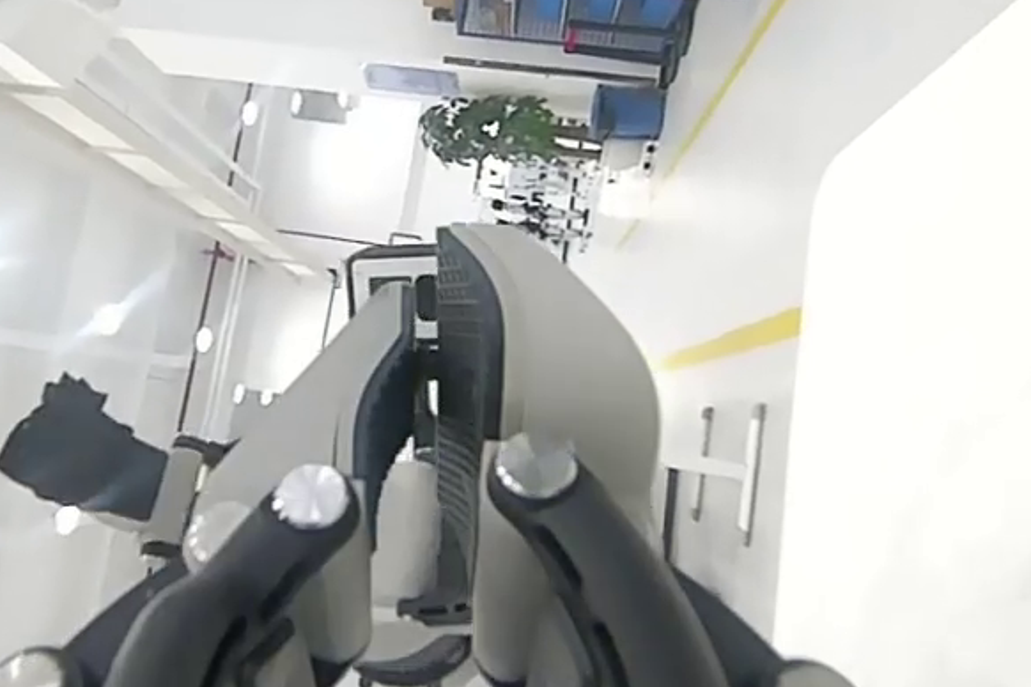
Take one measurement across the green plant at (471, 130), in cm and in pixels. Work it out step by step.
Actual size ≈ 105.2 cm
Opposite edges: (420, 136), (558, 122)
Size in pixels = √((558 - 420)² + (136 - 122)²) = 139 px
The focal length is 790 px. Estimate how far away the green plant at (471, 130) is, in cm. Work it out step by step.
Depth = focal length × actual size / size in pixels = 790 × 105.2 / 139 = 597.9 cm
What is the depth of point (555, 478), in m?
0.09
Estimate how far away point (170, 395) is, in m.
8.29
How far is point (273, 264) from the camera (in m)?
8.82
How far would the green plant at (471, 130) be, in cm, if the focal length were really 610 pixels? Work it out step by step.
Depth = focal length × actual size / size in pixels = 610 × 105.2 / 139 = 461.7 cm
